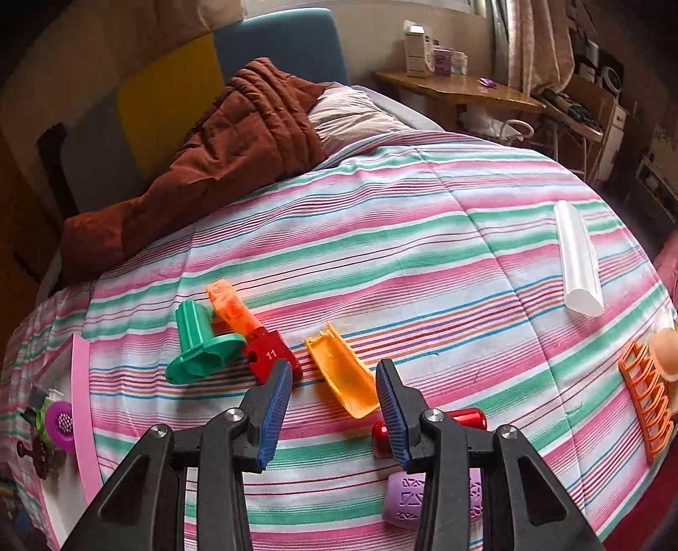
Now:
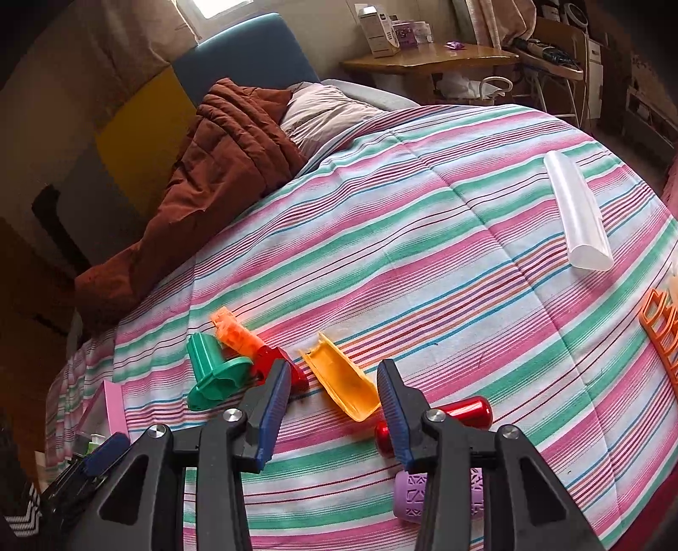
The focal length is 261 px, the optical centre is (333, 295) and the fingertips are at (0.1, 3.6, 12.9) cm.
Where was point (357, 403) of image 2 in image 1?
[355, 399]
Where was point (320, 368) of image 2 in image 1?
[319, 360]
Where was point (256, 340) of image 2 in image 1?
[253, 320]
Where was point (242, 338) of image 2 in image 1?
[240, 315]
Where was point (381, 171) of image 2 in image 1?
[402, 182]
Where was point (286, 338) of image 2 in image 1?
[285, 324]
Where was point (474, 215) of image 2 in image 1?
[484, 243]
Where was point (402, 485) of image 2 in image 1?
[396, 487]
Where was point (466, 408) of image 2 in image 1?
[463, 417]
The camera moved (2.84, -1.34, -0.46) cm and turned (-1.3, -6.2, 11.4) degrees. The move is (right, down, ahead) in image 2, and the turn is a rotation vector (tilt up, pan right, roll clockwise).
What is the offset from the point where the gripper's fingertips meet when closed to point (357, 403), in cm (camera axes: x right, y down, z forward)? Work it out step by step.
In image 1: (355, 399)
Lens distortion: small
Without the rotation = (355, 399) rotated by (1.3, 6.2, -11.4) degrees = (403, 385)
Shift in x = 403 − 357 = 46 px
Pixels from centre = 403 − 333 = 70 px
Depth = (focal length × move right − pixels from centre × move ahead) / shift = (261 × 2.84 − 70 × (-0.46)) / 46 = (741.24 − (-32.2)) / 46 = 773.44 / 46 = 16.8 cm
Right of the camera ≈ 1.7 cm
Down from the camera ≈ 7.4 cm
From the fingertips = (right, down, depth) − fingertips = (1.7, 7.4, 16.8) − (0.1, 3.6, 12.9) = (1.6, 3.8, 3.9) cm
Between the fingers? no
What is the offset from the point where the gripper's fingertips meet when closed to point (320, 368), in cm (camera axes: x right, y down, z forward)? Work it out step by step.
In image 1: (319, 360)
Lens distortion: small
Without the rotation = (319, 360) rotated by (1.3, 6.2, -11.4) degrees = (360, 353)
Shift in x = 360 − 320 = 40 px
Pixels from centre = 360 − 333 = 27 px
Depth = (focal length × move right − pixels from centre × move ahead) / shift = (261 × 2.84 − 27 × (-0.46)) / 40 = (741.24 − (-12.42)) / 40 = 753.66 / 40 = 18.8 cm
Right of the camera = (x − centre x) × depth / focal length = (320 − 333) × 18.8 / 261 = -0.9 cm
Down from the camera = (y − centre y) × depth / focal length = (368 − 295) × 18.8 / 261 = 5.3 cm
From the fingertips = (right, down, depth) − fingertips = (-0.9, 5.3, 18.8) − (0.1, 3.6, 12.9) = (-1.0, 1.7, 5.9) cm
Between the fingers? no
